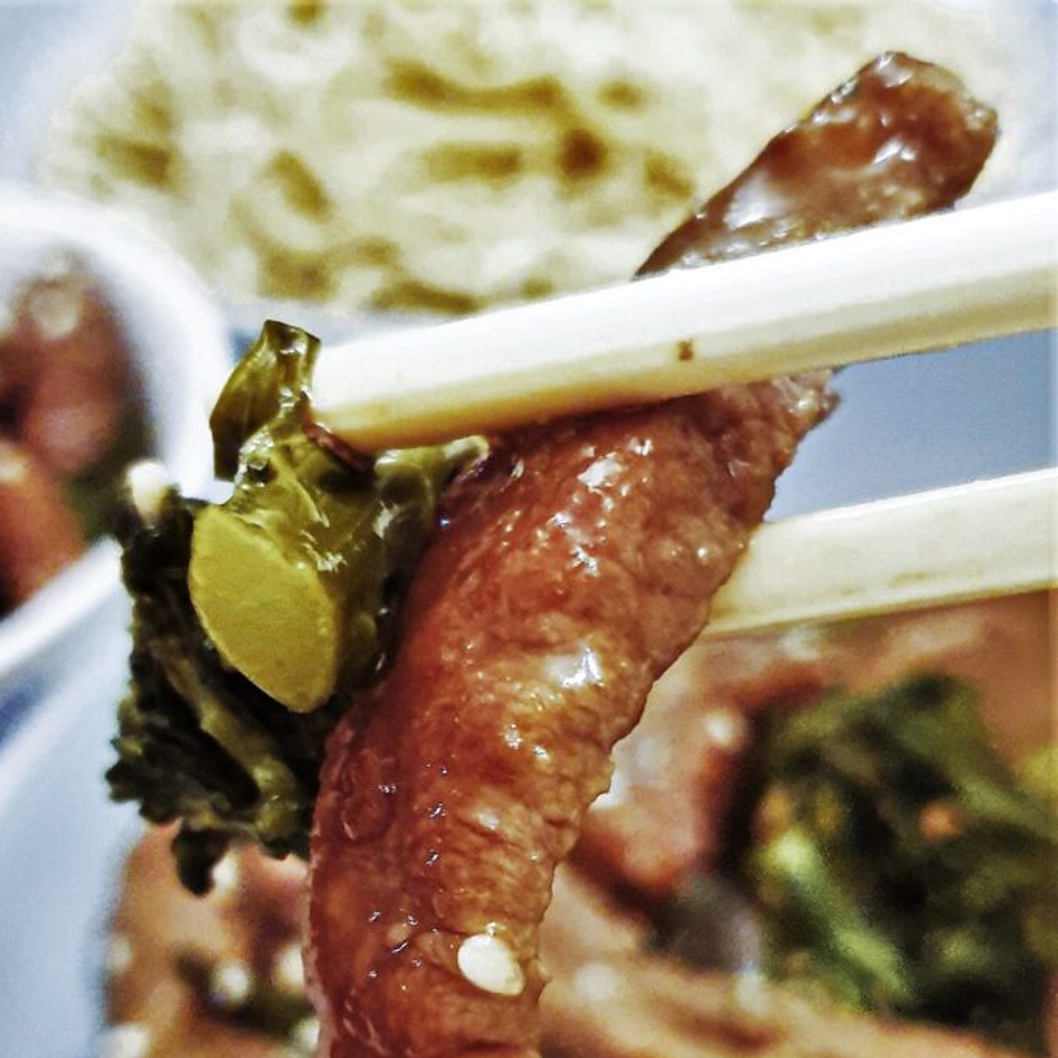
what length is the dark green leafy vegetable located at (272, 627)
In meters, please. Number only. -> 0.030
Please tell me the depth of the dark green leafy vegetable located at (272, 627) as seen from the camera. In meters, please. Number only. -> 0.106
